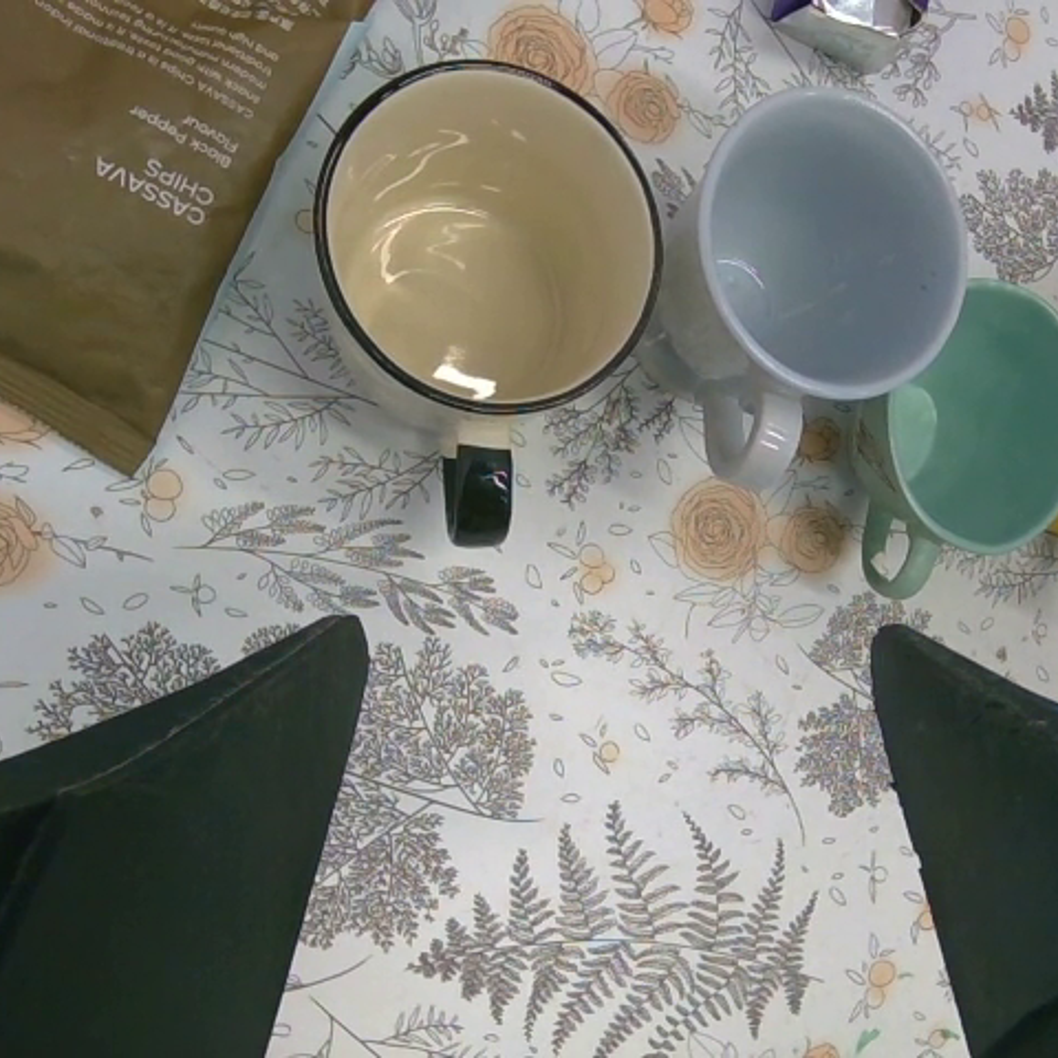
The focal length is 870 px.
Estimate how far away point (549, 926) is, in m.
0.311
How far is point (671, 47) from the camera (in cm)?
32.5
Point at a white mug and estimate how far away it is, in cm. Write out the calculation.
Position in the image: (814, 247)
Edges: (656, 378), (936, 161)
Apparent size = sqrt((936 - 656)^2 + (378 - 161)^2) = 354 px
Real size: about 11.9 cm
Distance from the camera = focal length * real size / apparent size = 870 * 11.9 / 354 = 29.2 cm
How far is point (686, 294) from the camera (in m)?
0.246
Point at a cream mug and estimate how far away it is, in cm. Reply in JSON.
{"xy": [488, 225], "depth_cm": 28.4}
